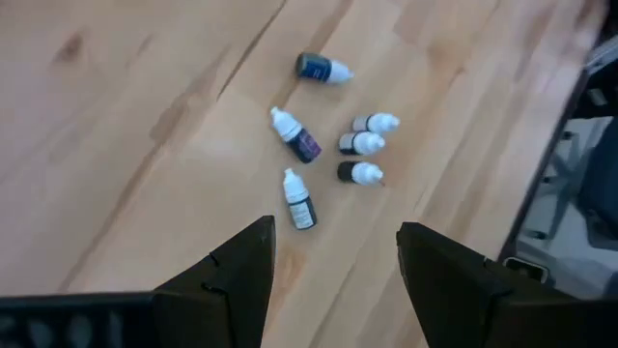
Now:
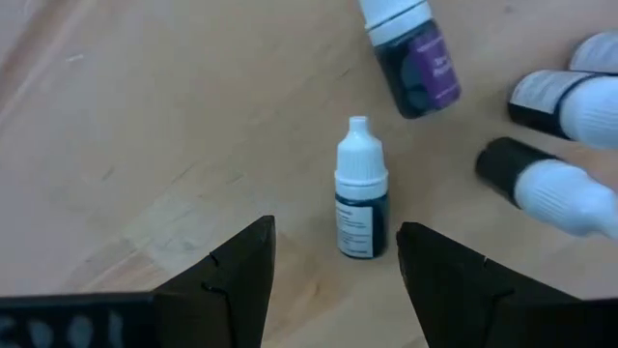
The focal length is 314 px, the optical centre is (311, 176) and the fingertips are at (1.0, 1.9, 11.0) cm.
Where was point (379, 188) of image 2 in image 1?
[306, 193]
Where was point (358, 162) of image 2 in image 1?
[294, 186]
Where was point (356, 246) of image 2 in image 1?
[304, 222]
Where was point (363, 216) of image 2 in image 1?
[303, 207]
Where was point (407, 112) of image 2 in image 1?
[305, 161]
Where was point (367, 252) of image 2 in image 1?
[310, 223]
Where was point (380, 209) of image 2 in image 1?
[309, 201]
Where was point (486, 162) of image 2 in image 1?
[340, 172]
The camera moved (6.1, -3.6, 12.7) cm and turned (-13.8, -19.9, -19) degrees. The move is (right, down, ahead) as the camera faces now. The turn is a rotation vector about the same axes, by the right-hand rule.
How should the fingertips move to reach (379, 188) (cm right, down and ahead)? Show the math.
Same point in image 1: (306, 193)
Lens distortion: small
Corrected for the turn = (306, 193) rotated by (13.8, 19.9, 19) degrees = (426, 133)
Shift in y = 133 − 188 = -55 px
Pixels from centre = 133 − 176 = -43 px
Depth = (focal length × move down − pixels from centre × move ahead) ÷ shift = (314 × (-3.6) − (-43) × 12.7) ÷ (-55) = (-1130.4 − (-546.1)) ÷ (-55) = -584.3 ÷ (-55) = 10.6 cm
Right of the camera = (x − centre x) × depth ÷ focal length = (379 − 311) × 10.6 ÷ 314 = 2.3 cm
Down from the camera = (y − centre y) × depth ÷ focal length = (188 − 176) × 10.6 ÷ 314 = 0.4 cm
From the fingertips = (right, down, depth) − fingertips = (2.3, 0.4, 10.6) − (1.0, 1.9, 11.0) = (1.3, -1.5, -0.4) cm
Between the fingers? maybe
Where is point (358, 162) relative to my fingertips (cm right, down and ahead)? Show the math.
Same point in image 1: (294, 186)
Lens distortion: small
Corrected for the turn = (294, 186) rotated by (13.8, 19.9, 19) degrees = (416, 121)
Shift in x = 416 − 358 = 58 px
Pixels from centre = 416 − 311 = 105 px
Depth = (focal length × move right − pixels from centre × move ahead) ÷ shift = (314 × 6.1 − 105 × 12.7) ÷ 58 = (1915.4 − 1333.5) ÷ 58 = 581.9 ÷ 58 = 10.0 cm
Right of the camera = (x − centre x) × depth ÷ focal length = (358 − 311) × 10.0 ÷ 314 = 1.5 cm
Down from the camera = (y − centre y) × depth ÷ focal length = (162 − 176) × 10.0 ÷ 314 = -0.4 cm
From the fingertips = (right, down, depth) − fingertips = (1.5, -0.4, 10.0) − (1.0, 1.9, 11.0) = (0.5, -2.3, -1.0) cm
Between the fingers? no
